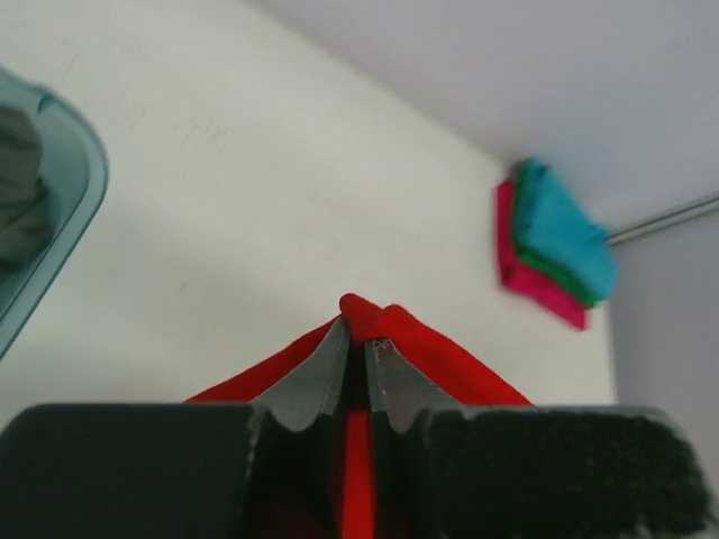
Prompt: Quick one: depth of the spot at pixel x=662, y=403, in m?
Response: 0.813 metres, roughly.

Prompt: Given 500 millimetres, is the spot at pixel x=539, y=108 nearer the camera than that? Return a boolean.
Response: False

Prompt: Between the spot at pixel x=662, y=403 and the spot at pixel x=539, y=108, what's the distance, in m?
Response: About 0.586 metres.

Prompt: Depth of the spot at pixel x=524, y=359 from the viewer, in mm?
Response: The spot at pixel x=524, y=359 sits about 719 millimetres away.

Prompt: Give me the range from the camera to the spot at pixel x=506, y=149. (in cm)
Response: About 82.0 centimetres.

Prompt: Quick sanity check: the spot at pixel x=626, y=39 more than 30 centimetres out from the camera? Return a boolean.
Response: True

